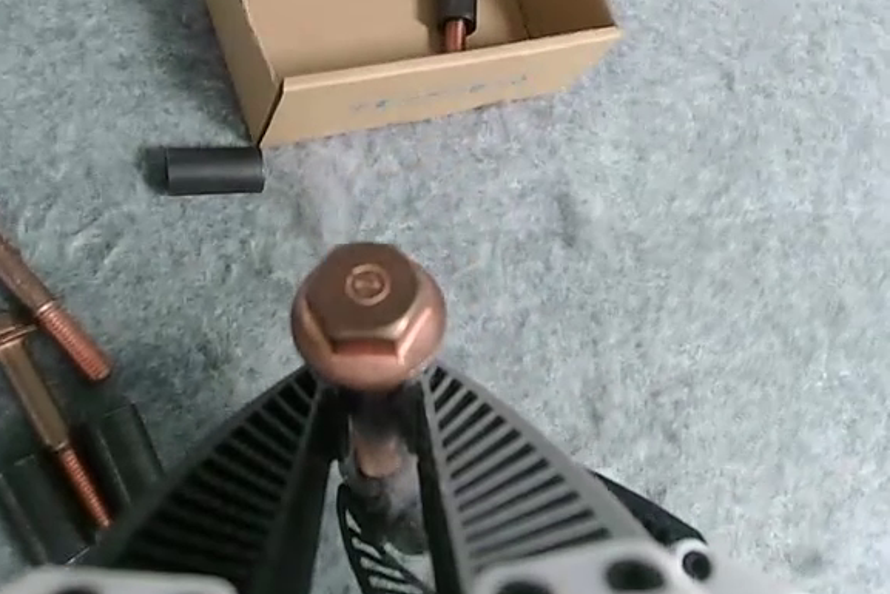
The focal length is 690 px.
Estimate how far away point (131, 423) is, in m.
0.22
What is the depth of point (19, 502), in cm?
20.4
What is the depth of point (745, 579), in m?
0.14
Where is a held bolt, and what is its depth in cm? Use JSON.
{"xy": [367, 315], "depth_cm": 9.0}
